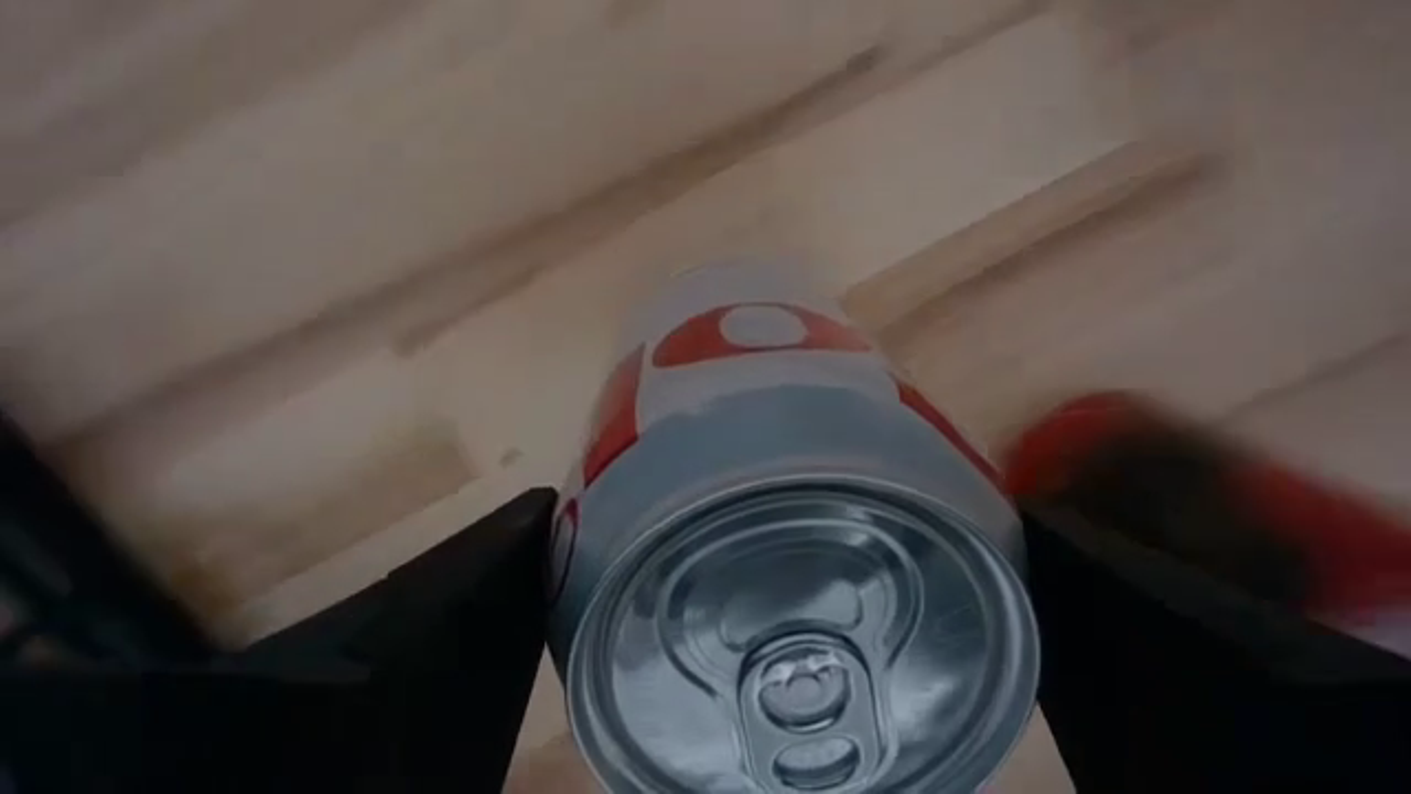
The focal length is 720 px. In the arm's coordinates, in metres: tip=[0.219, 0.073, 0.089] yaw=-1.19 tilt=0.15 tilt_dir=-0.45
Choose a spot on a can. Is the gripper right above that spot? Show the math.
Can: pixel (799, 596)
Going straight down, the gripper lands at: (776, 528)
Offset right in the image ≈ -0.002 m
Offset up in the image ≈ 0.003 m
Image right, in the arm's axes = (cos(yaw), sin(yaw)) = (cos(-1.19), sin(-1.19)) = (0.372, -0.928)
Image up, in the arm's axes = (-sin(yaw), cos(yaw)) = (0.928, 0.372)
Move = offset right × image right + offset up × image up = -0.002 × (0.372, -0.928) + 0.003 × (0.928, 0.372) = (0.002, 0.003) m
Target = tip + move = (0.219, 0.073) + (0.002, 0.003) = (0.221, 0.076) m
Length of the move = √(0.002² + 0.003²) = 0.004 m
Lined up (within 0.02 m)? 0.004 < 0.02, so yes
